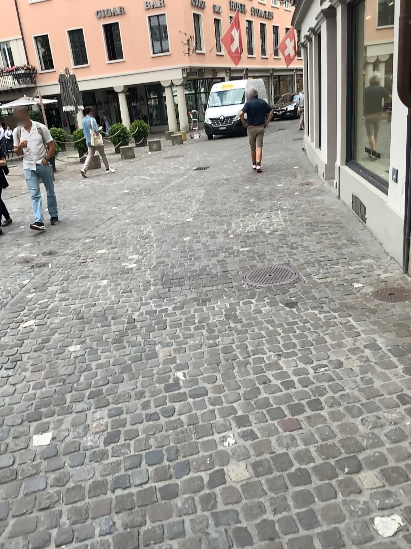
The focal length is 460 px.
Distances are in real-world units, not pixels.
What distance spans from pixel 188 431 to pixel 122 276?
268 centimetres

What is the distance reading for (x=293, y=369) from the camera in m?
2.81

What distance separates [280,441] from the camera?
7.23 ft

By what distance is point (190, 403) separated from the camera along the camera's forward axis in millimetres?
2605

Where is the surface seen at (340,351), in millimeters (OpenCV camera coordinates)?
(868, 531, 2920)

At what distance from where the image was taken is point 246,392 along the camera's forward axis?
104 inches

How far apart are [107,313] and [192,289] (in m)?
0.82

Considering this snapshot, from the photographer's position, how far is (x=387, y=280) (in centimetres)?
388

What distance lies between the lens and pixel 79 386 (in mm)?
2916

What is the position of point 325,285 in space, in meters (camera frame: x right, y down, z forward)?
(1.05, 0.14, 3.95)

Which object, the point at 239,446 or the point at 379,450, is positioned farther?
the point at 239,446

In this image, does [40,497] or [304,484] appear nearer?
[304,484]

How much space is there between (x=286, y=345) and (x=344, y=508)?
1353 millimetres

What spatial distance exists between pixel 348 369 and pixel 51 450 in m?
1.73

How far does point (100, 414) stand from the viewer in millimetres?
2607

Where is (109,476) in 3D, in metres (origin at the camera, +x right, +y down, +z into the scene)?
(-0.45, 0.97, 2.14)

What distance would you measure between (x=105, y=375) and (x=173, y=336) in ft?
2.06

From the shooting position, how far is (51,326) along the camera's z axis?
12.6 ft

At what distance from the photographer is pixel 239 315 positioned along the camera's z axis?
3.63 metres

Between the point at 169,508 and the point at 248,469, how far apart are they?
386mm
